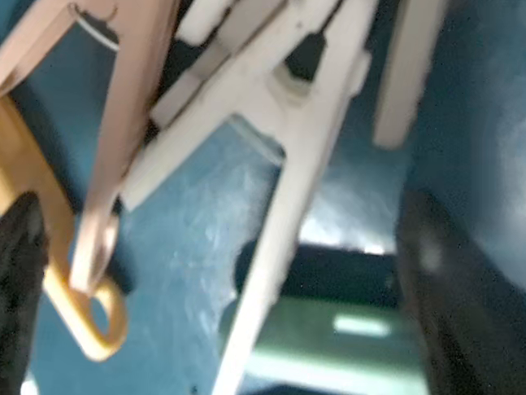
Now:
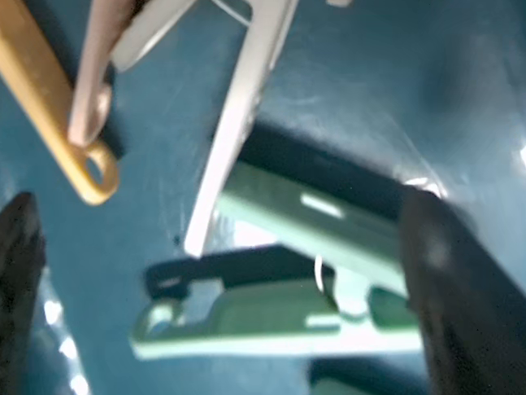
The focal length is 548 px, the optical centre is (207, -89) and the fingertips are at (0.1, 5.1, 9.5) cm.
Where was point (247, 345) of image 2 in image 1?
out of view
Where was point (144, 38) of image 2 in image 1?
[157, 174]
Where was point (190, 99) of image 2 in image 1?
[211, 232]
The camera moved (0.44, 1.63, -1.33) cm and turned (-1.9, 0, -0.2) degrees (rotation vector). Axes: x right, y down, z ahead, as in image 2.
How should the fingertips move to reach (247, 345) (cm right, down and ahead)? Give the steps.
Same point in image 1: out of view, so can't triangulate
Depth ~ 12.2 cm
Right of the camera ~ 0.9 cm
Down from the camera ~ 9.0 cm
Offset = (right, down, depth) - fingertips = (0.9, 9.0, 12.2) - (0.1, 5.1, 9.5) = (0.8, 3.9, 2.7) cm
Is that point where the fingertips would close? no
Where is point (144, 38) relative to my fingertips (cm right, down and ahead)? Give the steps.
Same point in image 1: (157, 174)
Lens distortion: small
Without the rotation = (157, 174) rotated by (1.9, 0, 0.2) degrees = (157, 152)
Disparity in y = 152 - 38 = 114 px
Pixels from centre = 152 - (-89) = 241 px
Depth = (focal length * move down - pixels from centre * move ahead) / disparity = (548 * 1.63 - 241 * (-1.33)) / 114 = (893.24 - (-320.53)) / 114 = 1213.77 / 114 = 10.6 cm
Right of the camera ~ -1.2 cm
Down from the camera ~ 2.3 cm
Offset = (right, down, depth) - fingertips = (-1.2, 2.3, 10.6) - (0.1, 5.1, 9.5) = (-1.3, -2.8, 1.1) cm
Is that point where the fingertips would close? no
